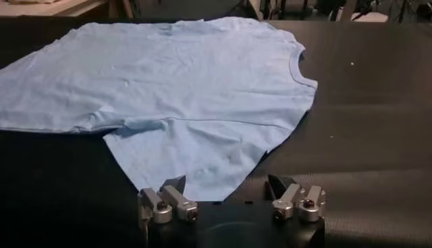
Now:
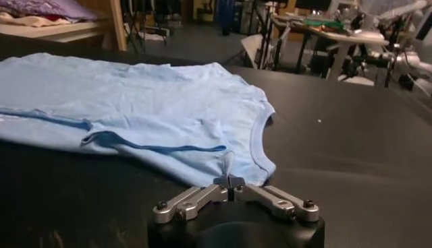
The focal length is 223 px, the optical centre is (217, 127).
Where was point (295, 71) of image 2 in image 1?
[301, 15]
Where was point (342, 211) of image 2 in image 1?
[386, 133]
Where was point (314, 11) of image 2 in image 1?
out of view
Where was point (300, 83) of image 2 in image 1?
[326, 29]
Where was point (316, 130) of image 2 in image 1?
[352, 72]
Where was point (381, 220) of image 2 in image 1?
[417, 136]
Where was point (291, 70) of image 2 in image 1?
[297, 15]
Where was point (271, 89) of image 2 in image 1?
[301, 39]
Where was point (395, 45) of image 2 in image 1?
out of view
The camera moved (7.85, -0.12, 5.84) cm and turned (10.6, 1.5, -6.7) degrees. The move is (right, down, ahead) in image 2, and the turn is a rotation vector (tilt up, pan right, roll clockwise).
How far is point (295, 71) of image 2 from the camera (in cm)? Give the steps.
Same point in image 1: (301, 15)
Lens distortion: small
Without the rotation = (301, 15) rotated by (-10.6, -1.5, 6.7) degrees = (298, 73)
Parallax in x = 298 - 295 = 3 px, too small to triangulate
Depth by eye ≈ 321.7 cm
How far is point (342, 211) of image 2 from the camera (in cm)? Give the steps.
Same point in image 1: (386, 133)
Lens distortion: small
Without the rotation = (386, 133) rotated by (-10.6, -1.5, 6.7) degrees = (378, 194)
Parallax in x = 378 - 342 = 36 px
Pixels from centre = 378 - 217 = 161 px
Depth = (focal length * move right - pixels from centre * move ahead) / parallax = (223 * 7.85 - 161 * 5.84) / 36 = (1750.55 - 940.24) / 36 = 810.31 / 36 = 22.5 cm
